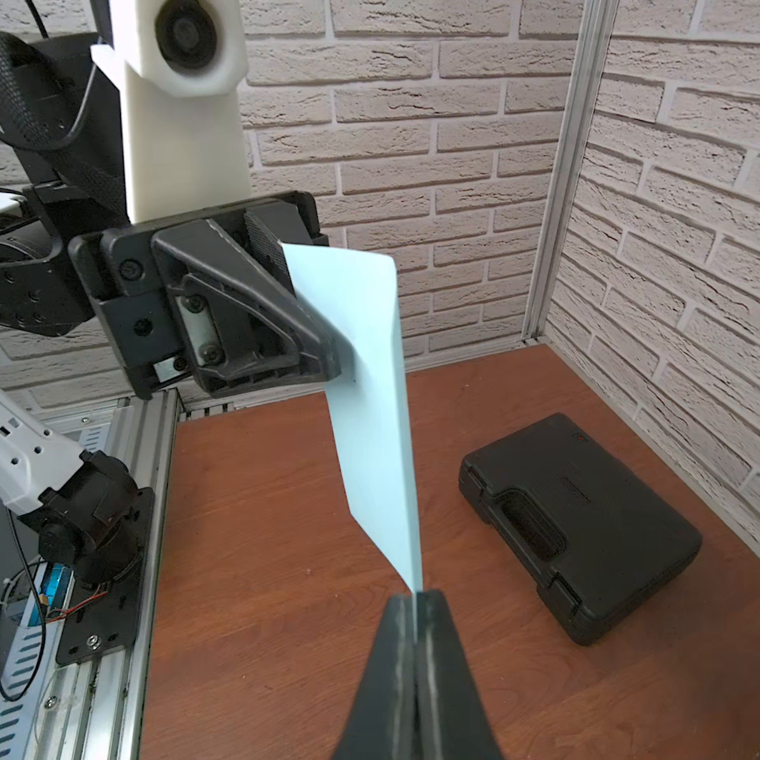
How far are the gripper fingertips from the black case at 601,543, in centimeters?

Estimated at 44.5 cm.

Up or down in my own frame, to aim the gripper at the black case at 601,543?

Move the gripper down.

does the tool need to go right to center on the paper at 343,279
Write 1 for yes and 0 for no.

0

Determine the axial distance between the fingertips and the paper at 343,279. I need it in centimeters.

The paper at 343,279: 6.6 cm.

